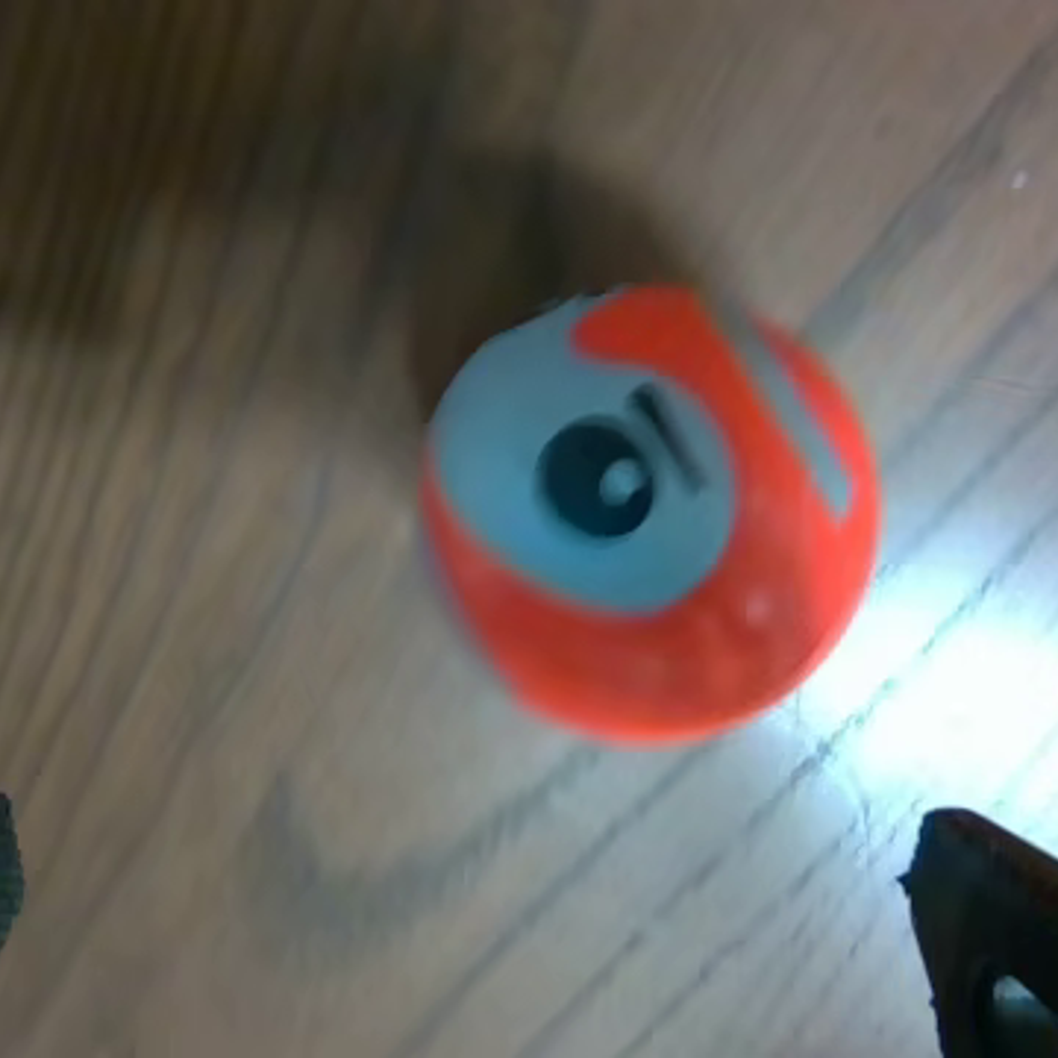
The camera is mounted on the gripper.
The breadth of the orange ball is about 2.0 inches.
